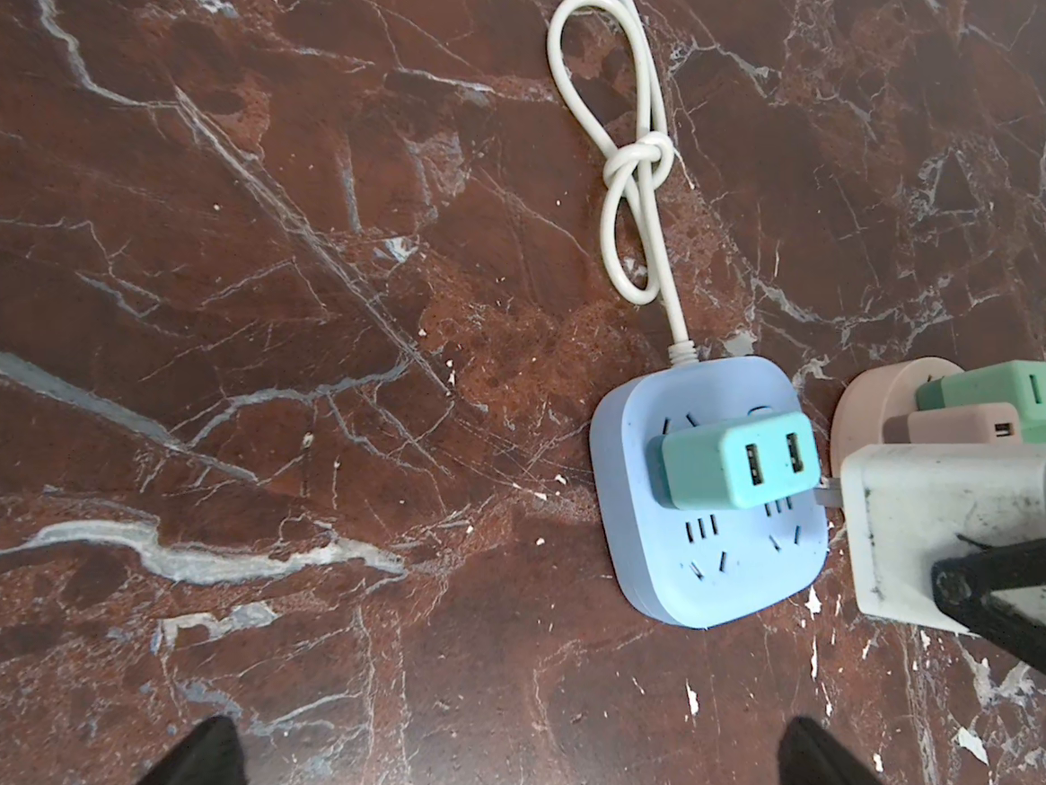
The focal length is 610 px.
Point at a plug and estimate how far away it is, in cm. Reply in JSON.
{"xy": [738, 463], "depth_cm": 19.7}
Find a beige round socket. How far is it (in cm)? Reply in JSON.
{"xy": [875, 400], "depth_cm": 30.4}
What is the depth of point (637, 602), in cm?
24.8
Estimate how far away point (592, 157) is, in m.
0.28
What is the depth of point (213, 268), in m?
0.21
